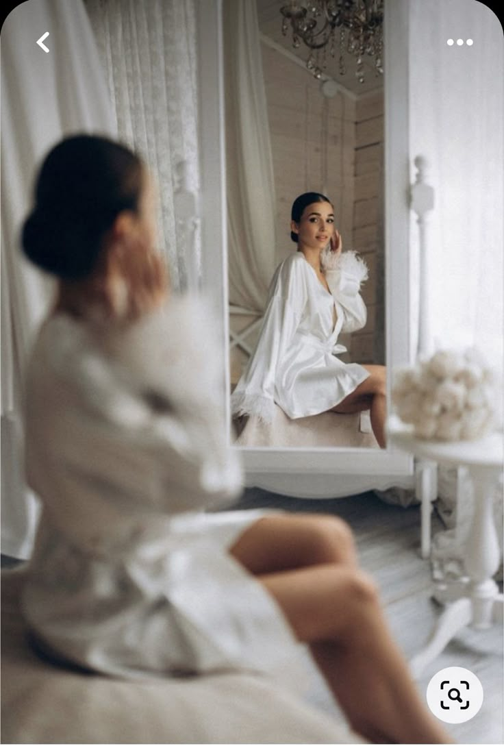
Measured from the camera, the white satin robe @ (139, 505) is 6.8 feet away.
The spot at (339, 229) and the spot at (158, 440) differ in depth, and the closer of them is the spot at (158, 440).
The floral arrangement @ (447, 396) lies at roughly 9.4 feet from the camera.
